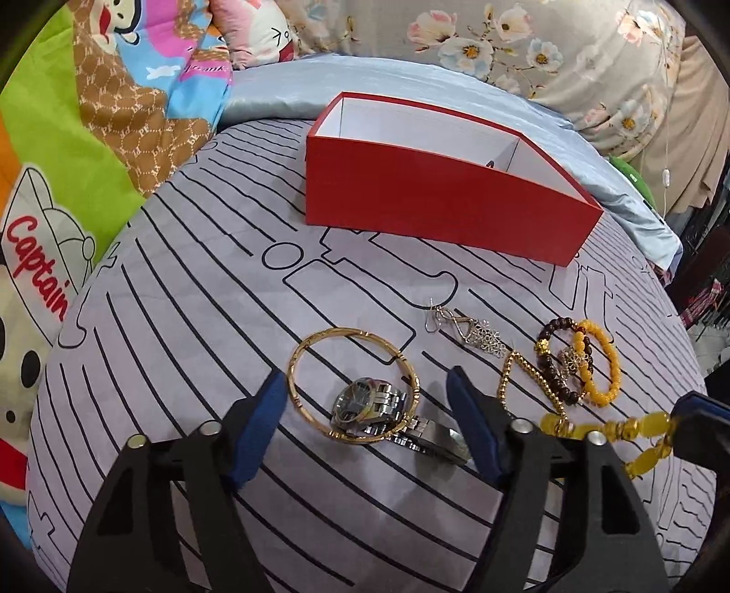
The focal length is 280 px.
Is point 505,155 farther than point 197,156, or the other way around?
point 505,155

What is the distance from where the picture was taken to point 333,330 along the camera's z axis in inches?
5.52

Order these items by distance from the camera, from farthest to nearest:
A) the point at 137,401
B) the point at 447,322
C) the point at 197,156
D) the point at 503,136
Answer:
the point at 503,136
the point at 197,156
the point at 447,322
the point at 137,401

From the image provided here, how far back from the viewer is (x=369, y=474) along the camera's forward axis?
0.10 m

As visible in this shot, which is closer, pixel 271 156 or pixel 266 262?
pixel 266 262

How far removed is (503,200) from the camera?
6.38 inches

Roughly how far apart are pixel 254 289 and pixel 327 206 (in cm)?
7.3

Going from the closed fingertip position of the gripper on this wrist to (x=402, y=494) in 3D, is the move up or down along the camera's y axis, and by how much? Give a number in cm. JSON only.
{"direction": "down", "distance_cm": 4.8}

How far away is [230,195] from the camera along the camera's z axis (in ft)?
0.66

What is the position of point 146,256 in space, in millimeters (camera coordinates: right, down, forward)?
(-152, -27, 150)

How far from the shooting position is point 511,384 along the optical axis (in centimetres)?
13.3

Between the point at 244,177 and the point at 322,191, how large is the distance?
0.10 m

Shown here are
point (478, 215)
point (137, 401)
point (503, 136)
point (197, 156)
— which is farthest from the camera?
point (503, 136)

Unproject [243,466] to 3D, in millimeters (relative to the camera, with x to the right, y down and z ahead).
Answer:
(-35, 50, 66)

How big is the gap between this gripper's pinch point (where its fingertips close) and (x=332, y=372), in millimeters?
15

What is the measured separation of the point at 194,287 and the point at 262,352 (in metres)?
0.06

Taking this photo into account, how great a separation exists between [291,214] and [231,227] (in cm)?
4.5

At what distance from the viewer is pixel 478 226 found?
182 millimetres

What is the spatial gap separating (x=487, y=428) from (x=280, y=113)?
422mm

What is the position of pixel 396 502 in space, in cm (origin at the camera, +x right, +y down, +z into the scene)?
(1.3, 8.6, 9.3)

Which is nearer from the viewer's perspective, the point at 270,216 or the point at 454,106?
the point at 270,216

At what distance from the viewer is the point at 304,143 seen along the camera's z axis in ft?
0.94

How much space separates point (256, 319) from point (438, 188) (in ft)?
0.43

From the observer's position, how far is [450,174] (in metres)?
0.15

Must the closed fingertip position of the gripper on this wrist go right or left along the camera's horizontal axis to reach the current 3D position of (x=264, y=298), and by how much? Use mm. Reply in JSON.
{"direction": "left", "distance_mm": 54}

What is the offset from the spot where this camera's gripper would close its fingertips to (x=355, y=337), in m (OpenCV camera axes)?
(-0.004, -0.014, 0.010)

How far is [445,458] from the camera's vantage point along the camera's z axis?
10.7 cm
